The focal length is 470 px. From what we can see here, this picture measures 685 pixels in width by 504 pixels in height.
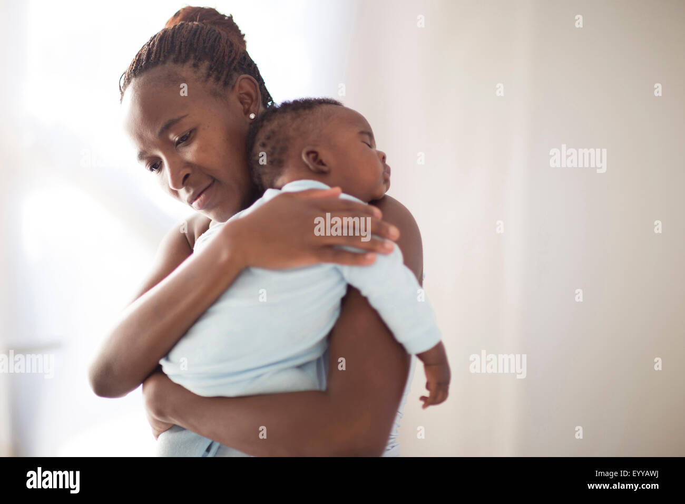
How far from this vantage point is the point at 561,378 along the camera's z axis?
1711 millimetres

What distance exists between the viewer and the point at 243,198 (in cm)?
84

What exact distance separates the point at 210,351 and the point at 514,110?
1496 mm

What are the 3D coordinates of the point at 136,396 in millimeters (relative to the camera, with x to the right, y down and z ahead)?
(-779, 546, 1787)

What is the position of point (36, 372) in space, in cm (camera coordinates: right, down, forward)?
(-112, 44, 172)

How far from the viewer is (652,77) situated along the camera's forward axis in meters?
1.64

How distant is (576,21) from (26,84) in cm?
197

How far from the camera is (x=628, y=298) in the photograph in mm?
1659

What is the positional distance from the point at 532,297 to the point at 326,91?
41.9 inches

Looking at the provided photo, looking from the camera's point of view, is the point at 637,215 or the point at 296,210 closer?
the point at 296,210

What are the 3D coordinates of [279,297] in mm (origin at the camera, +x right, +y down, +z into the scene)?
(-82, 59, 613)

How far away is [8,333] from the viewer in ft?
5.58

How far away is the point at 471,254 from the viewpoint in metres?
1.76

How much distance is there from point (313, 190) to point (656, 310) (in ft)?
5.07

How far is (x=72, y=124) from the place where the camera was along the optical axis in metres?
1.70

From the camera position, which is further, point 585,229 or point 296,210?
point 585,229

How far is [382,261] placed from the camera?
615mm

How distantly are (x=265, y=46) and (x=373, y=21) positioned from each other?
41 centimetres

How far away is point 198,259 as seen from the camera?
0.63 m

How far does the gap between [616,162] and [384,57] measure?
91 centimetres
